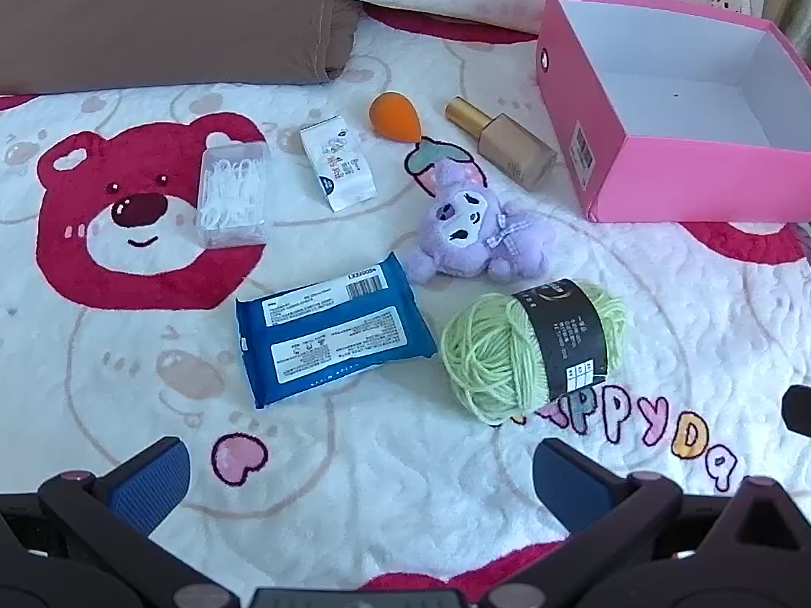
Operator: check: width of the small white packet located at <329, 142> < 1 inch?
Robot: no
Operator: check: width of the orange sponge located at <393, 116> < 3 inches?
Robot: yes
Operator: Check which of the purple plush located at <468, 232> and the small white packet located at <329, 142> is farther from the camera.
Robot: the small white packet
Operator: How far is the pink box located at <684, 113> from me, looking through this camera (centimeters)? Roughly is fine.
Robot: 46 centimeters
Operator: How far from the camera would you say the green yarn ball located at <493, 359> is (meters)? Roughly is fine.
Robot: 0.30 meters
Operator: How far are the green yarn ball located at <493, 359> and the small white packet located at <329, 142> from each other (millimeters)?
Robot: 247 millimeters
